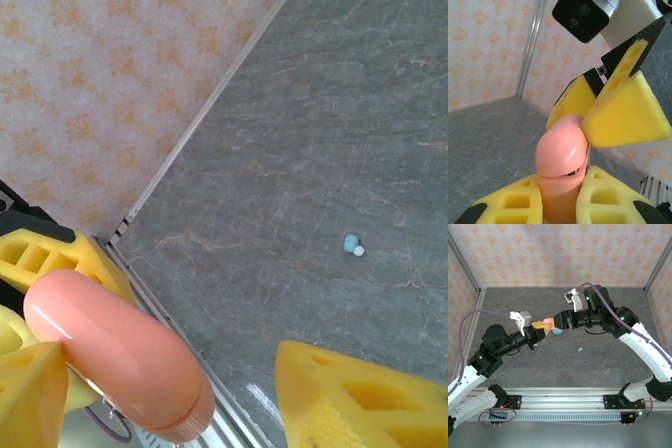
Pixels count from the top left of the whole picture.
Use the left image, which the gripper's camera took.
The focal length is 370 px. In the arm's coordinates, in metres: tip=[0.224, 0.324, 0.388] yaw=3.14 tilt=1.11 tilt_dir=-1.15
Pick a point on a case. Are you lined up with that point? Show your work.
Case: at (117, 350)
Spot straight below the gripper: (173, 358)
Gap right in the picture ≈ -0.006 m
Gap up in the picture ≈ 0.001 m
Picture right, in the arm's axes = (cos(yaw), sin(yaw)) = (cos(3.14), sin(3.14)) = (-1.000, 0.002)
Picture up, in the arm's axes = (-sin(yaw), cos(yaw)) = (-0.002, -1.000)
Move = gap right × picture right + gap up × picture up = -0.006 × (-1.000, 0.002) + 0.001 × (-0.002, -1.000) = (0.006, -0.001) m
New position = tip + move = (0.224, 0.324) + (0.006, -0.001) = (0.230, 0.323) m
Length of the move = √(0.006² + (-0.001)²) = 0.006 m
Lined up (within 0.02 m)? 0.006 < 0.02, so yes
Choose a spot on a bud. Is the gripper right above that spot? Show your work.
Bud: at (351, 244)
Spot straight below the gripper: (173, 358)
Gap right in the picture ≈ -0.022 m (measured in the arm's xy plane; from this camera angle, the point appears right of the landing spot)
Gap up in the picture ≈ 0.167 m
Picture right, in the arm's axes = (cos(yaw), sin(yaw)) = (cos(3.14), sin(3.14)) = (-1.000, 0.002)
Picture up, in the arm's axes = (-sin(yaw), cos(yaw)) = (-0.002, -1.000)
Move = gap right × picture right + gap up × picture up = -0.022 × (-1.000, 0.002) + 0.167 × (-0.002, -1.000) = (0.022, -0.167) m
New position = tip + move = (0.224, 0.324) + (0.022, -0.167) = (0.246, 0.157) m
Length of the move = √(0.022² + (-0.167)²) = 0.168 m
Lined up (within 0.02 m)? 0.168 ≥ 0.02, so no
